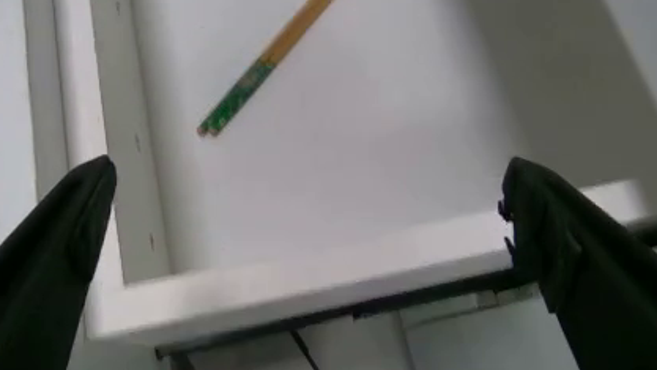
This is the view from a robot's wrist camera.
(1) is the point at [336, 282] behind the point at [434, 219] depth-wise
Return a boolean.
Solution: False
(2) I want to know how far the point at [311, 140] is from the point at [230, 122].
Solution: 0.062 m.
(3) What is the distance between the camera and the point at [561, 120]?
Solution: 0.405 m.
